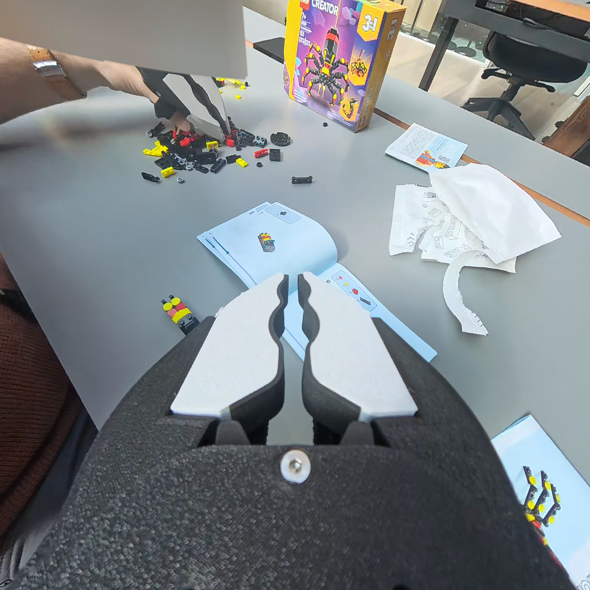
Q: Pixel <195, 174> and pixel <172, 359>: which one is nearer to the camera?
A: pixel <172, 359>
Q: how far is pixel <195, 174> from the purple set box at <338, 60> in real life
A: 27.7 centimetres
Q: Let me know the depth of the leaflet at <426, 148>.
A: 41.1 centimetres
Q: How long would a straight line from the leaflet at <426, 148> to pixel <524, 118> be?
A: 271.5 centimetres
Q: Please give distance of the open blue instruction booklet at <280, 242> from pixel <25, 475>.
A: 33.5 centimetres
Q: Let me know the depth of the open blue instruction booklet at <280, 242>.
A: 25.4 centimetres
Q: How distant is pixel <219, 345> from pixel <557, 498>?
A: 27.7 centimetres
